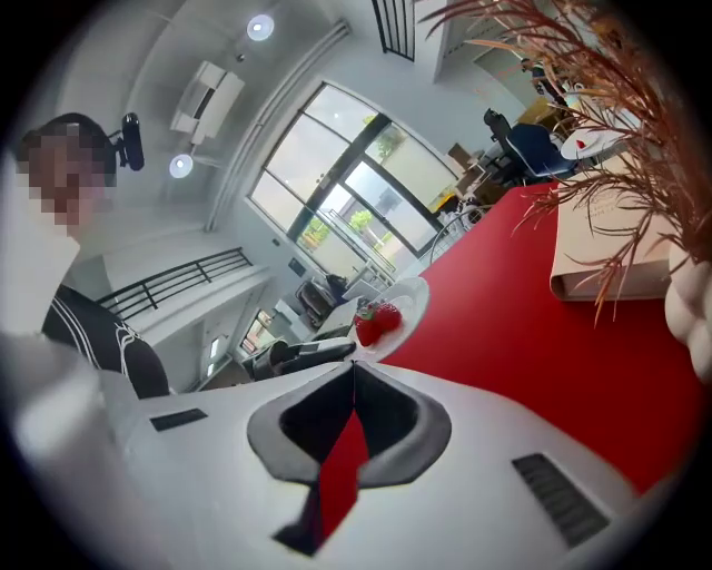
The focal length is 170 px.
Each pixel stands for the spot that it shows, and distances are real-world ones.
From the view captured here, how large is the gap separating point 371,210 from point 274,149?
2.908 meters

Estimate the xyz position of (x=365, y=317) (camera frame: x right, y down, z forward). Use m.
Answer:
(0.011, 0.044, 0.196)

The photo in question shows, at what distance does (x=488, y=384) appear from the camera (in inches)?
5.74

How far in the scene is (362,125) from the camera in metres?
2.772

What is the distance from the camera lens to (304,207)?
362.3 cm

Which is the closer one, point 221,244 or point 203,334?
point 203,334

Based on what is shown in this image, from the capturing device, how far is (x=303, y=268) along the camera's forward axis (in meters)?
3.878

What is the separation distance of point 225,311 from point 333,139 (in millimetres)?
4875

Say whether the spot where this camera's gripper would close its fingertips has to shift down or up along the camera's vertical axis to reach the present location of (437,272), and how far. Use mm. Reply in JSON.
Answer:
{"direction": "up", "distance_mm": 81}

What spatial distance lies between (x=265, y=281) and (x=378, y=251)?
2896mm

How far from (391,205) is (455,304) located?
339.5 centimetres

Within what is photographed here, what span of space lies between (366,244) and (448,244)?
172.9 centimetres

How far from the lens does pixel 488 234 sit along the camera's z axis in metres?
0.373

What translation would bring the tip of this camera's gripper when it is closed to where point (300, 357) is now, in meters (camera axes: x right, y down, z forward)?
(-0.070, 0.055, 0.111)

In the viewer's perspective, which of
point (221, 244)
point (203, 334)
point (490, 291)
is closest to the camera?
point (490, 291)

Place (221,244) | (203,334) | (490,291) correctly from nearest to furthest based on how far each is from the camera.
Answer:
1. (490,291)
2. (203,334)
3. (221,244)

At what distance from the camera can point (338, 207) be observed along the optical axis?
354.1 cm

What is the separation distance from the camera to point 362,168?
3.106 m

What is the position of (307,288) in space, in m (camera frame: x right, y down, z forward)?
(-1.076, 0.172, 3.654)

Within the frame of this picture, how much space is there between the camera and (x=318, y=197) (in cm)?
349.2

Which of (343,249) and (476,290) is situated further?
(343,249)

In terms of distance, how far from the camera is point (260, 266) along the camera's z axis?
4037 mm

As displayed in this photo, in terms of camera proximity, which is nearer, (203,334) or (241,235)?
(203,334)

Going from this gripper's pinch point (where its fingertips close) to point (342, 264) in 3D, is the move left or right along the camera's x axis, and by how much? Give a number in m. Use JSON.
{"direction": "left", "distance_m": 0.320}

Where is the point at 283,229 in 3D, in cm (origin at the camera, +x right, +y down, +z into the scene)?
(-183.5, -129.3, 394.9)

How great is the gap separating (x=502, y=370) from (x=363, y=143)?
4016mm

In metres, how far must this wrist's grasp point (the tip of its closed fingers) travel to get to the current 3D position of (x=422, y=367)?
0.216
